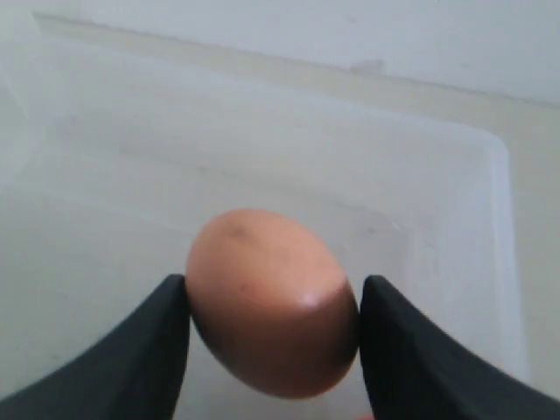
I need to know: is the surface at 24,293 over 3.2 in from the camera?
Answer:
Yes
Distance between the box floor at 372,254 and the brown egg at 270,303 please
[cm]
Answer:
11.4
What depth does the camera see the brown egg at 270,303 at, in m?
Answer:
0.095
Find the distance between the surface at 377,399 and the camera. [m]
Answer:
0.101
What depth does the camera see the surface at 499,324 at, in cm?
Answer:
17.9
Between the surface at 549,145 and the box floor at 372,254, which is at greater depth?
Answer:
surface at 549,145
